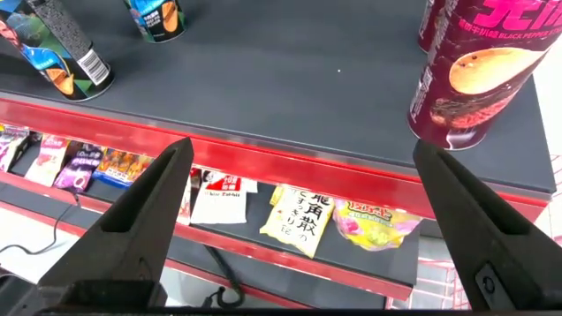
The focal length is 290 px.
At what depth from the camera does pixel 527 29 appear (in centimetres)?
15.6

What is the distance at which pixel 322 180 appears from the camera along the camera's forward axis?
271 millimetres

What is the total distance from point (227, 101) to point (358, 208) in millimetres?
342

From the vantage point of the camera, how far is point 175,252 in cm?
108.5

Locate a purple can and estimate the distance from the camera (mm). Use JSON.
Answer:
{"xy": [466, 87], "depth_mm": 197}

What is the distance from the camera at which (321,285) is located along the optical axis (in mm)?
950

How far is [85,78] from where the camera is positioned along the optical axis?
1.057ft

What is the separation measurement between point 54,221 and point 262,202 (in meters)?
1.07

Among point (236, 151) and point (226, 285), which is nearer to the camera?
point (236, 151)

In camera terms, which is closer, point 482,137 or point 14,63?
point 482,137

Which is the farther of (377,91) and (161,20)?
(161,20)

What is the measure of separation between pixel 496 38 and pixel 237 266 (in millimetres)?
1003

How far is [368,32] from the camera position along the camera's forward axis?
360 millimetres

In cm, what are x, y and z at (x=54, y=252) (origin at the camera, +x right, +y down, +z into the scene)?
(-98.2, 40.8, 125.4)

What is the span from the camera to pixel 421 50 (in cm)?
32.8

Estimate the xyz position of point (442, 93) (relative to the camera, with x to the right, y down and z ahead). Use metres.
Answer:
(0.116, -0.047, 0.209)

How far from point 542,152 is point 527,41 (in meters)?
0.12

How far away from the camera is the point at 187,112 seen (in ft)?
1.03
